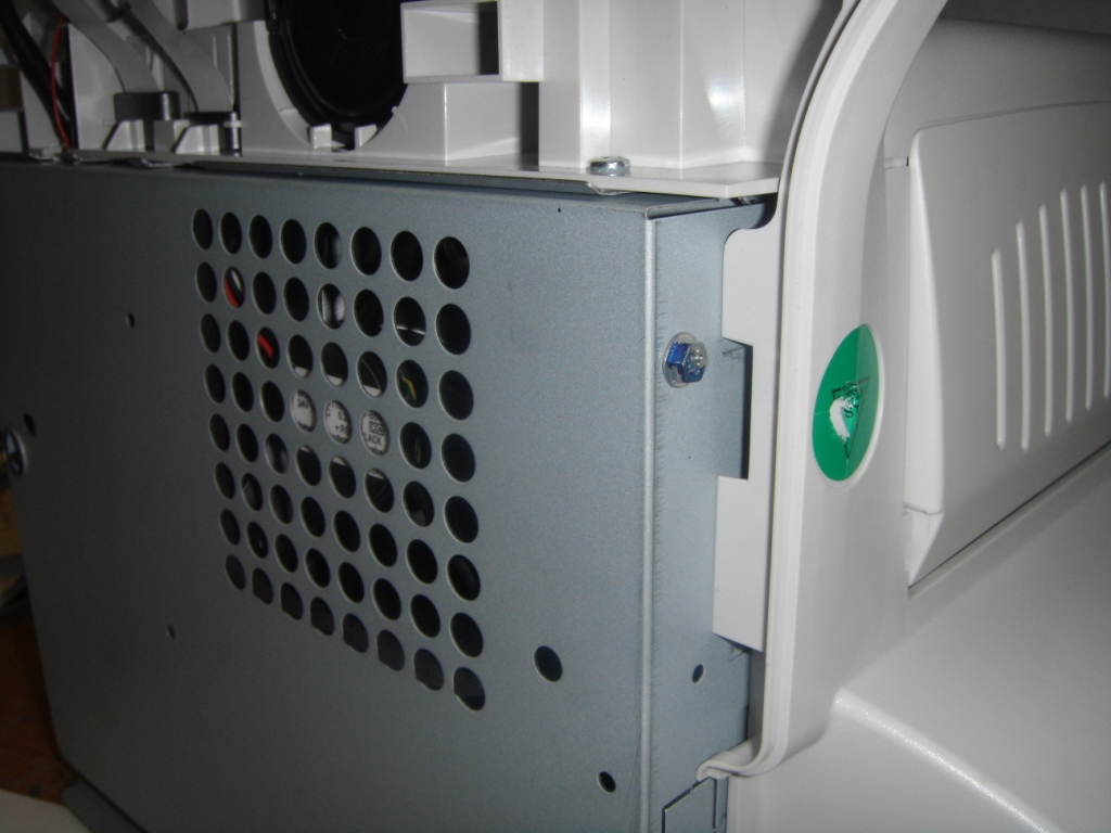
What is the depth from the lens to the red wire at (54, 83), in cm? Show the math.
Opposite edges: (58, 19), (63, 149)
Real size across the view ~ 3.3 cm
Apparent size = sqrt((63 - 58)**2 + (149 - 19)**2) = 130 px
Focal length ~ 1120 px
Distance from the camera = focal length * real size / apparent size = 1120 * 3.3 / 130 = 28.4 cm
